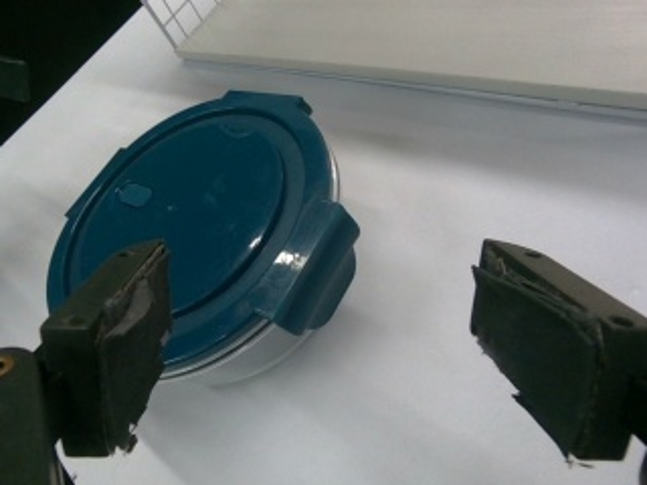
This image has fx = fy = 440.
- From this vantage point, how far off is the spot at pixel column 302, row 465? Use a full sentence.
- Along the camera's viewing axis, the spot at pixel column 302, row 465 is 0.187 meters out.
- What's the camera's distance to the spot at pixel column 249, row 445? Use a full sentence.
- The scene depth at the spot at pixel column 249, row 445 is 0.198 meters.
- So how far away from us is the spot at pixel column 17, row 73 in this picture? Use a full sentence.
- The z-distance from the camera to the spot at pixel column 17, row 73 is 0.255 meters.
- depth of the spot at pixel column 211, row 116
Use a full sentence.
- The z-distance from the camera to the spot at pixel column 211, row 116 is 0.226 meters.
- Relative to the camera, is the spot at pixel column 512, row 174 farther off than the spot at pixel column 368, row 437? Reply YES or NO.
- YES
